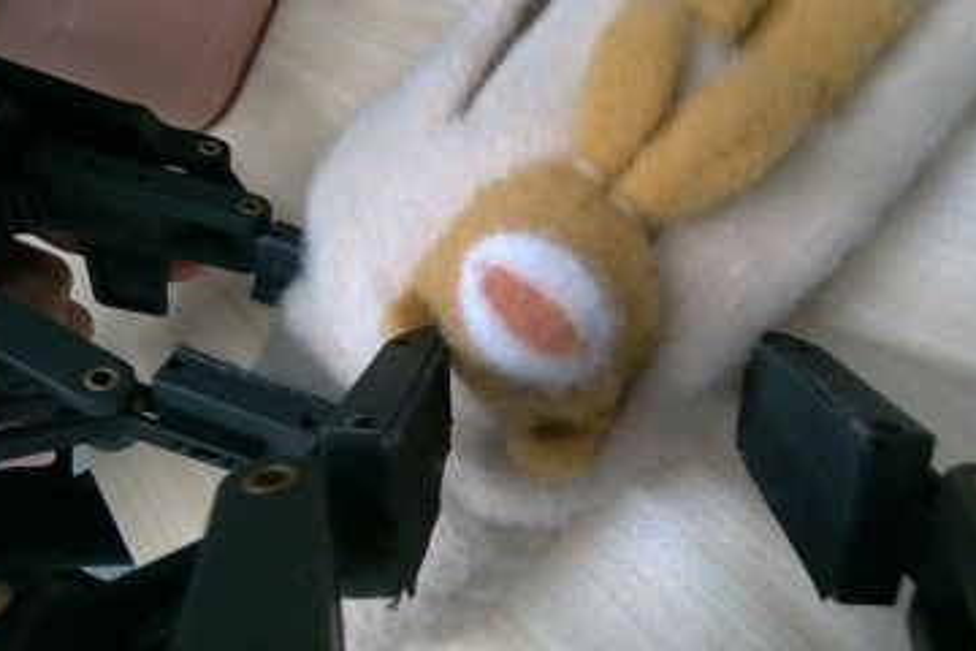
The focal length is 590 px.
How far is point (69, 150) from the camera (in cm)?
13.4
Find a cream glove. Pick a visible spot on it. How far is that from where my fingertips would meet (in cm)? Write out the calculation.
Where the fingertips would meet: pixel (585, 359), depth ≈ 11.2 cm
Cream glove: pixel (597, 196), depth ≈ 9.6 cm
Ahead = object depth − fingertip depth = 9.6 − 11.2 = -1.6 cm
Right of the fingertips ≈ 0.1 cm
Down from the fingertips ≈ -2.7 cm
Straight-line distance = √(ahead² + right² + down²) = √((-1.6)² + 0.1² + (-2.7)²) = 3.1 cm
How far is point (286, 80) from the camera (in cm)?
21.2
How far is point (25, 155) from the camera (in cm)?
12.8
